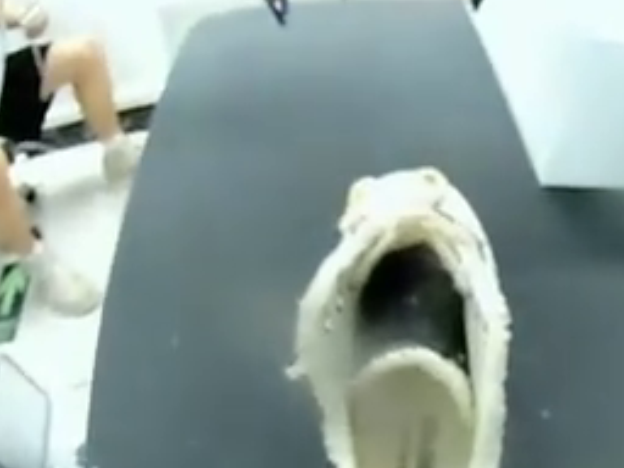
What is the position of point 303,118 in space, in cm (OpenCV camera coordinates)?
(-1.1, -10.7, 47.3)

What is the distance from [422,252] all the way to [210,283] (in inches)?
6.35

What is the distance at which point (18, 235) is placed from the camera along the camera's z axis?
48.36 inches

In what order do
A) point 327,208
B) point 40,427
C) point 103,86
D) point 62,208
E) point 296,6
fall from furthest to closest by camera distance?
point 62,208 > point 103,86 > point 40,427 > point 296,6 > point 327,208

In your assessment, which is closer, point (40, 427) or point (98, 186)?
point (40, 427)

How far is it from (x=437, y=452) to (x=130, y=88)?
1.784 metres

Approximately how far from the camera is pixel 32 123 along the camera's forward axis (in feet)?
4.305

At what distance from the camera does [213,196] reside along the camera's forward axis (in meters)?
0.415

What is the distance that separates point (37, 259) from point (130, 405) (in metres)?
1.193

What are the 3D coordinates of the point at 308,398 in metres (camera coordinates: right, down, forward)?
(-0.004, 0.094, 0.291)

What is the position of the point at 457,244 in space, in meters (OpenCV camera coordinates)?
(0.070, 0.005, 0.246)

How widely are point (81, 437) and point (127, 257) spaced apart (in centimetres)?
78.0

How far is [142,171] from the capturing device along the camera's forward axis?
0.450m

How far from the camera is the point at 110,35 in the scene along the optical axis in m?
1.565

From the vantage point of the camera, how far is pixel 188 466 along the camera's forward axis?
0.271 metres

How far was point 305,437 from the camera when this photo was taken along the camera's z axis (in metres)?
0.275

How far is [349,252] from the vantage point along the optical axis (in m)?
0.239

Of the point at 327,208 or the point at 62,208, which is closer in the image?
the point at 327,208

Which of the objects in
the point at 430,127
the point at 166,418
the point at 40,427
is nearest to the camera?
the point at 166,418

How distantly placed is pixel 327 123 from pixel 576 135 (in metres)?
0.216

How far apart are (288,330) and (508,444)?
0.496 ft

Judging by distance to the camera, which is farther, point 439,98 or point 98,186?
point 98,186

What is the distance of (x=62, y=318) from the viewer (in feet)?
4.368
